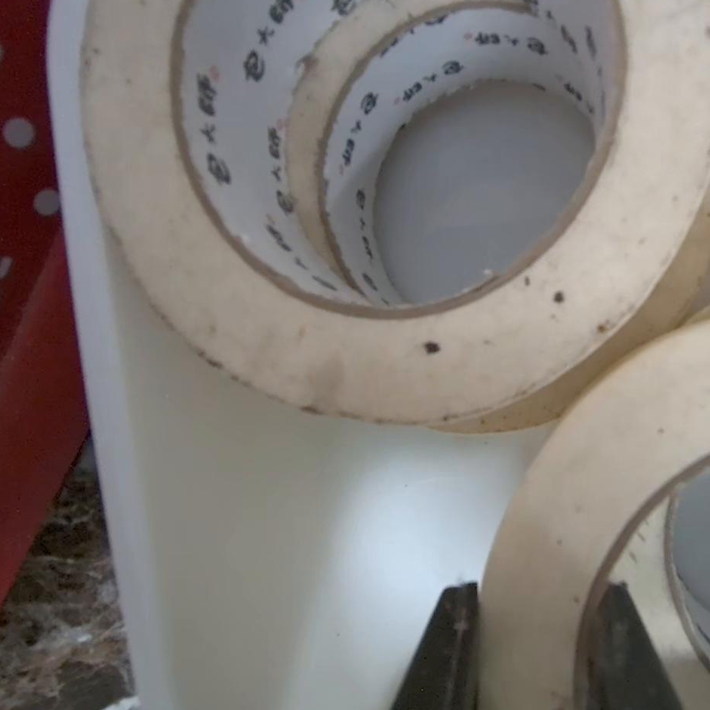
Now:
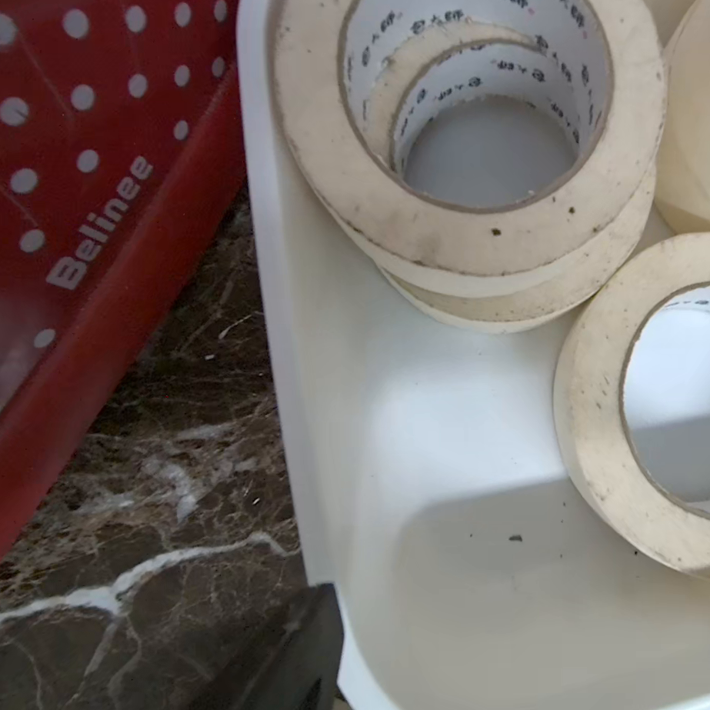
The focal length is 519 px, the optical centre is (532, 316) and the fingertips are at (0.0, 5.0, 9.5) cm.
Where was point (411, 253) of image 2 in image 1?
[298, 394]
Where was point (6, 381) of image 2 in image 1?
out of view
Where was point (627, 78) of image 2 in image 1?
[651, 46]
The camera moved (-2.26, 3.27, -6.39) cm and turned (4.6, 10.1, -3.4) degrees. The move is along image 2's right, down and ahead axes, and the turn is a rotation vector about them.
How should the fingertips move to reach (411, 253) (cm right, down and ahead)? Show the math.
Match in image 1: (298, 394)
Lens distortion: small
Without the rotation = (298, 394) rotated by (-4.6, -10.1, 3.4) degrees = (166, 429)
Parallax in x = 166 - 411 = -245 px
Pixels from centre = 166 - 532 = -366 px
Depth = (focal length * move right - pixels from centre * move ahead) / parallax = (519 * (-2.26) - (-366) * (-6.39)) / (-245) = (-1172.94 - 2338.74) / (-245) = -3511.68 / (-245) = 14.3 cm
Right of the camera = (x - centre x) * depth / focal length = (411 - 532) * 14.3 / 519 = -3.3 cm
Down from the camera = (y - centre y) * depth / focal length = (253 - 316) * 14.3 / 519 = -1.7 cm
Offset = (right, down, depth) - fingertips = (-3.3, -1.7, 14.3) - (0.0, 5.0, 9.5) = (-3.3, -6.7, 4.8) cm
Would the fingertips close on that exact spot? no
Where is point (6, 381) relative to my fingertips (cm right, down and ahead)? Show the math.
Match in image 1: out of view, so can't triangulate
Depth by eye ~ 14.9 cm
Right of the camera ~ -15.2 cm
Down from the camera ~ 1.7 cm
Offset = (right, down, depth) - fingertips = (-15.2, 1.7, 14.9) - (0.0, 5.0, 9.5) = (-15.2, -3.3, 5.4) cm
Would the fingertips close on that exact spot? no
